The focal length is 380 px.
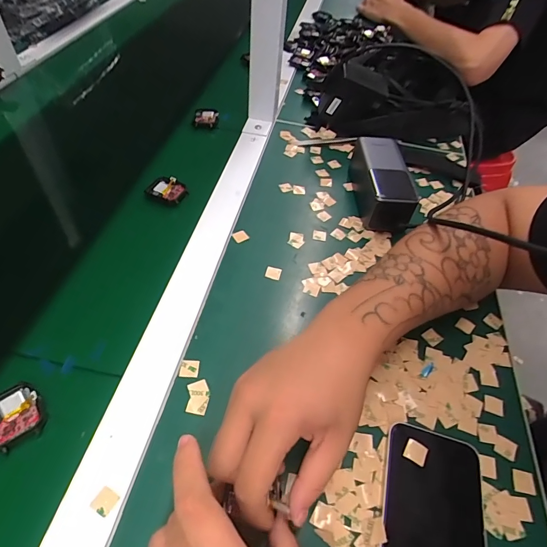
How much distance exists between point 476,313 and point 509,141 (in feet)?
3.07

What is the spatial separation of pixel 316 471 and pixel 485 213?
0.27 metres

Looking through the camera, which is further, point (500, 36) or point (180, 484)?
point (500, 36)

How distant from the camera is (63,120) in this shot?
81.2 cm

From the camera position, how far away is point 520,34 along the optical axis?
770 millimetres

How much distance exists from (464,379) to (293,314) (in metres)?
0.17

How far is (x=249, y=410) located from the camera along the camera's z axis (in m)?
0.23

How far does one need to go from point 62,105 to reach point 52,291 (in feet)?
1.47

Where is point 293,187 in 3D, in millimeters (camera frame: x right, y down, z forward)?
(26, -113, 498)

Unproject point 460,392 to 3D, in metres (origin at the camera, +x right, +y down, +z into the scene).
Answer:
(0.165, 0.105, 0.333)

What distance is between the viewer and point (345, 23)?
894 mm

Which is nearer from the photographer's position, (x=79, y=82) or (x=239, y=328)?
(x=239, y=328)

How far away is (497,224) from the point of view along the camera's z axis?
344 mm

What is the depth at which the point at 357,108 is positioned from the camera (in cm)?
55.3

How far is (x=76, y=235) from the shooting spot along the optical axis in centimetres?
93.2

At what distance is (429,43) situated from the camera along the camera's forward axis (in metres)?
0.85

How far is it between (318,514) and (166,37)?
52.88 inches

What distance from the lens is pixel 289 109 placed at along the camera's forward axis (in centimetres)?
64.0

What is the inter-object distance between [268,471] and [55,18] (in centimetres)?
99.7

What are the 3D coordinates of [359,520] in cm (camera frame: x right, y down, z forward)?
(6.0, 17.2, 26.4)

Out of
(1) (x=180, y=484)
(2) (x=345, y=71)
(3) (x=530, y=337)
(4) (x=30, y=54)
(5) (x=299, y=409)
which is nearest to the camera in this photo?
(1) (x=180, y=484)

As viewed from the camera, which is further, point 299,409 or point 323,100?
point 323,100

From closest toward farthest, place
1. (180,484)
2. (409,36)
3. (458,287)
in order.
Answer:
(180,484) < (458,287) < (409,36)
